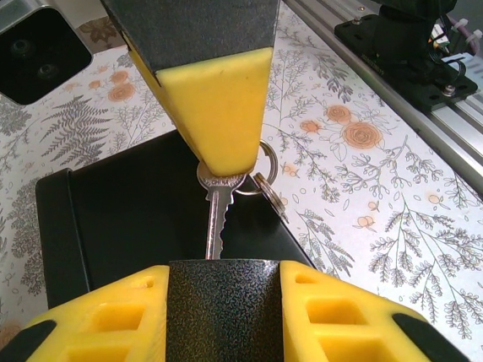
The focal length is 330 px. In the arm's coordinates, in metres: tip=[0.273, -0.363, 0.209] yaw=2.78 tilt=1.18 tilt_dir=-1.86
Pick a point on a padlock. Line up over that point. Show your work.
Padlock: pixel (226, 307)
Where the gripper would land: (222, 280)
Error right in the picture ≈ 0.003 m
Error up in the picture ≈ -0.010 m
Picture right, in the arm's axes = (cos(yaw), sin(yaw)) = (cos(2.78), sin(2.78)) = (-0.935, 0.354)
Picture up, in the arm's axes = (-sin(yaw), cos(yaw)) = (-0.354, -0.935)
Move = error right × picture right + error up × picture up = 0.003 × (-0.935, 0.354) + (-0.010) × (-0.354, -0.935) = (0.001, 0.010) m
Target = tip + move = (0.273, -0.363) + (0.001, 0.010) = (0.274, -0.353) m
Distance to move = √(0.001² + 0.010²) = 0.010 m
Lined up already (within 0.02 m)? 0.010 < 0.02, so yes
